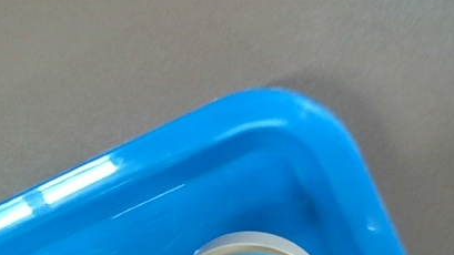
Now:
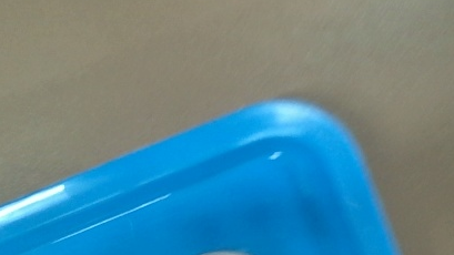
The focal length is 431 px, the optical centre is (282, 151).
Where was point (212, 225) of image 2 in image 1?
[207, 228]
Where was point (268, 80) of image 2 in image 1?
[264, 66]
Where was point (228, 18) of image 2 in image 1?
out of view
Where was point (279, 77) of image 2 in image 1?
[276, 62]
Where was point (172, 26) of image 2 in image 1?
[158, 11]
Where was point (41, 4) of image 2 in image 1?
out of view
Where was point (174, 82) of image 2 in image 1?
[162, 73]
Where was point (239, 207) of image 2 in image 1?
[235, 208]
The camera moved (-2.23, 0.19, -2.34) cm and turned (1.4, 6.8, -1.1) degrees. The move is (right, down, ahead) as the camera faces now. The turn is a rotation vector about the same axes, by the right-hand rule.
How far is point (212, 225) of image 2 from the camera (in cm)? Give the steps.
Match in image 1: (207, 228)
Lens distortion: small
With the camera's turn undone = (207, 228) rotated by (-1.4, -6.8, 1.1) degrees = (151, 239)
Shift in x = 151 - 212 = -61 px
Pixels from centre = 151 - 282 = -131 px
Depth = (focal length * move right - pixels from centre * move ahead) / shift = (431 * (-2.23) - (-131) * (-2.34)) / (-61) = (-961.13 - 306.54) / (-61) = -1267.67 / (-61) = 20.8 cm
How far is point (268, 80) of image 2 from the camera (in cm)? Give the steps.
Match in image 1: (264, 66)
Lens distortion: small
With the camera's turn undone = (264, 66) rotated by (-1.4, -6.8, 1.1) degrees = (214, 75)
Shift in x = 214 - 268 = -54 px
Pixels from centre = 214 - 282 = -68 px
Depth = (focal length * move right - pixels from centre * move ahead) / shift = (431 * (-2.23) - (-68) * (-2.34)) / (-54) = (-961.13 - 159.12) / (-54) = -1120.25 / (-54) = 20.7 cm
